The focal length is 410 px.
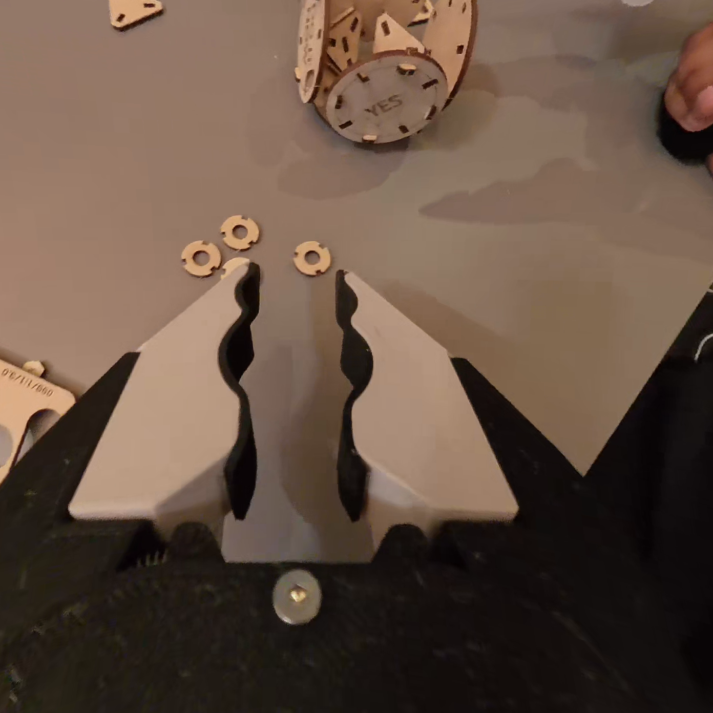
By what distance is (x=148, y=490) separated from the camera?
0.065 meters

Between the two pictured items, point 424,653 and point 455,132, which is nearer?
point 424,653

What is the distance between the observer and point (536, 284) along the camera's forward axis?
222 mm

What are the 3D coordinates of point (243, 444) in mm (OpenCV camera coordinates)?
(-21, 15, 74)

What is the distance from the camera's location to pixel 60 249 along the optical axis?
161 mm

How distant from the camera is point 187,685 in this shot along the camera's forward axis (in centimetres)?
4.5

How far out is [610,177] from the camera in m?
0.250

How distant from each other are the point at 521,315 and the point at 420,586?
0.601ft

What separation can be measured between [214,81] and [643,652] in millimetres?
251

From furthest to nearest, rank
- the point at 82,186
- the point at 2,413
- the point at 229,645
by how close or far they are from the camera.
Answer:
1. the point at 82,186
2. the point at 2,413
3. the point at 229,645

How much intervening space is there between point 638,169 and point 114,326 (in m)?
0.299

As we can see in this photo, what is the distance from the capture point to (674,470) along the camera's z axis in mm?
213

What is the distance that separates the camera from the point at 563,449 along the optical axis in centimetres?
20.8

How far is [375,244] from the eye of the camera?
203mm

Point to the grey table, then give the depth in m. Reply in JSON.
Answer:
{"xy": [26, 122], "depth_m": 0.165}

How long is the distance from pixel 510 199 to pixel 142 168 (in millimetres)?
192

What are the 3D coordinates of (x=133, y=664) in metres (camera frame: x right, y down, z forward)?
(-0.024, 0.033, 0.046)

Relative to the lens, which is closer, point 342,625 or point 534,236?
point 342,625
